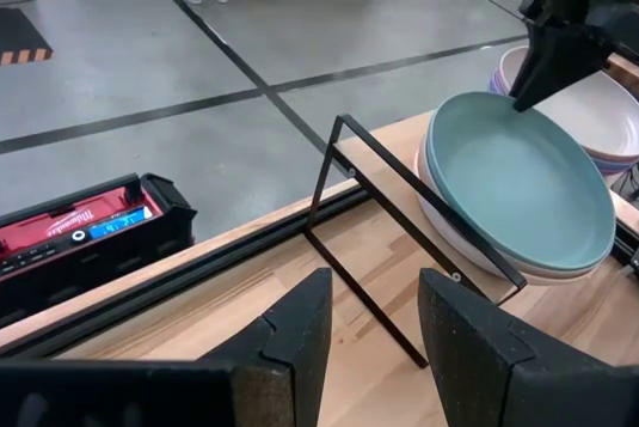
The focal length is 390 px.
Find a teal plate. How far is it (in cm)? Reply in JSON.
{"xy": [516, 175], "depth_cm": 36.1}
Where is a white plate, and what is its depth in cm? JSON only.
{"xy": [594, 108], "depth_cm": 47.3}
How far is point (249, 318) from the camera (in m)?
0.38
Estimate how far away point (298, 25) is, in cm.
287.9
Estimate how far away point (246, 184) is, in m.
1.69
